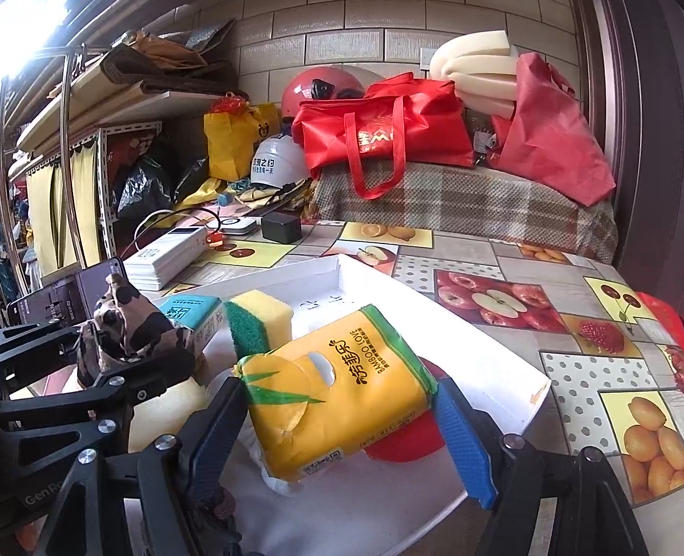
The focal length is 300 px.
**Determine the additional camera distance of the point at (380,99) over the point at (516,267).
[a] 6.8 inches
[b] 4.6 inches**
a

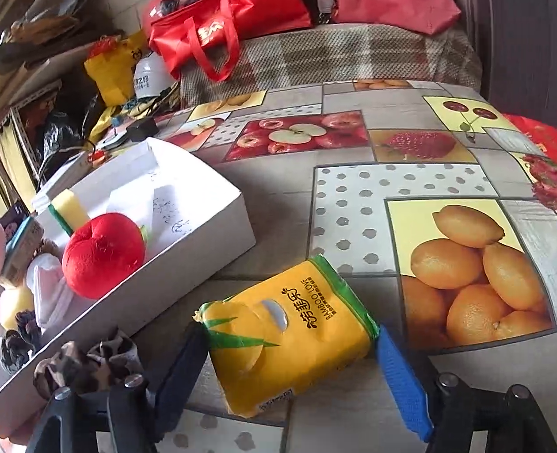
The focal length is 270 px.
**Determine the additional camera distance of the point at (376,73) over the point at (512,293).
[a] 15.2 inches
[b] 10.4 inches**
a

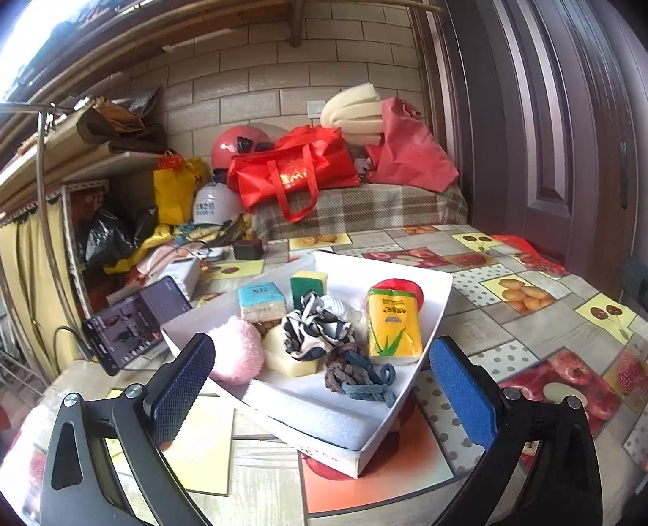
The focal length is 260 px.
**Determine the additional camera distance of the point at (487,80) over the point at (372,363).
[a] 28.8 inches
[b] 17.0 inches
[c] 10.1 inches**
b

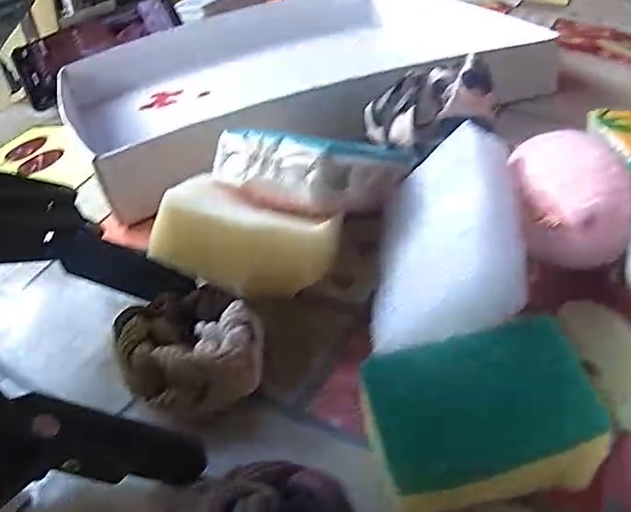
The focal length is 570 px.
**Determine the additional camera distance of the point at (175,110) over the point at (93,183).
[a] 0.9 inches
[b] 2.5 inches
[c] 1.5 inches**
b

